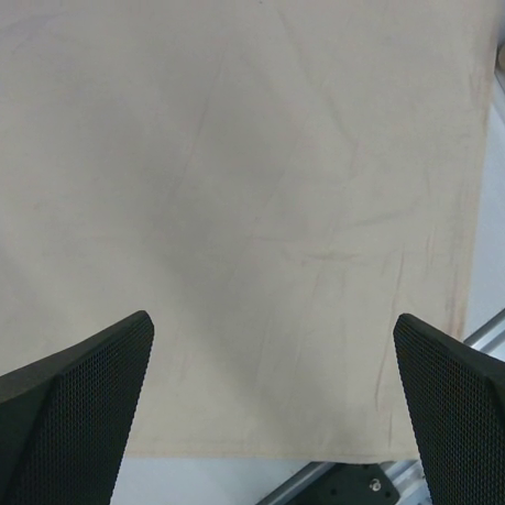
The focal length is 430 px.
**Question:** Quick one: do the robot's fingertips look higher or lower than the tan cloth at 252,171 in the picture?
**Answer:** lower

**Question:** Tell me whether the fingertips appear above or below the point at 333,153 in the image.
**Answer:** below

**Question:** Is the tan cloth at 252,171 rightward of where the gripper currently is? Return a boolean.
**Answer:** false

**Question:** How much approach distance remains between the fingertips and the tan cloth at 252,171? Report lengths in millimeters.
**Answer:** 226 mm

